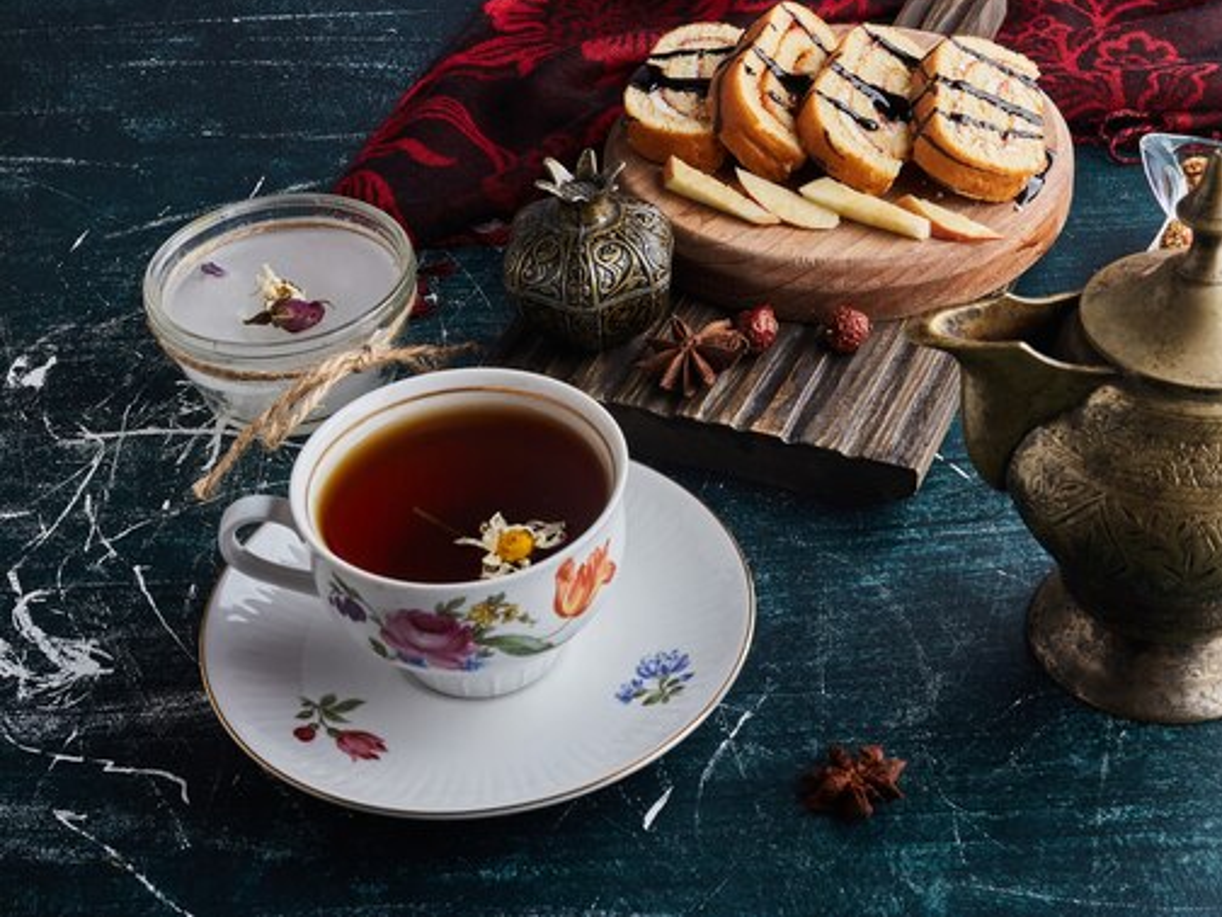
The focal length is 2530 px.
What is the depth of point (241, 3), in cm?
106.9
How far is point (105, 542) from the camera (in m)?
0.786
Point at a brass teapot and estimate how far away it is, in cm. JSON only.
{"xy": [1181, 457], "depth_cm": 65.1}
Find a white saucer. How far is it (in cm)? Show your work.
Position in the image: (507, 736)
Opposite edges: (226, 726), (750, 634)
Apparent span = √((750 − 226)² + (726 − 634)²) = 532 px
Physical span ≈ 14.6 cm
Distance from the camera = focal length × physical span ÷ apparent span = 2530 × 14.6 ÷ 532 = 69.4 cm
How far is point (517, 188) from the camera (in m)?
0.922
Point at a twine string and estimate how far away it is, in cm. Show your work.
Position in the image: (316, 394)
Opposite edges: (192, 486), (474, 345)
Apparent span = √((474 − 192)² + (486 − 345)²) = 315 px
Physical span ≈ 9.3 cm
Distance from the camera = focal length × physical span ÷ apparent span = 2530 × 9.3 ÷ 315 = 74.7 cm
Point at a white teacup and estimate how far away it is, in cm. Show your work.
Position in the image: (447, 612)
Opposite edges: (219, 530), (621, 559)
Apparent span = √((621 − 219)² + (559 − 530)²) = 403 px
Physical span ≈ 10.8 cm
Distance from the camera = focal length × physical span ÷ apparent span = 2530 × 10.8 ÷ 403 = 67.8 cm
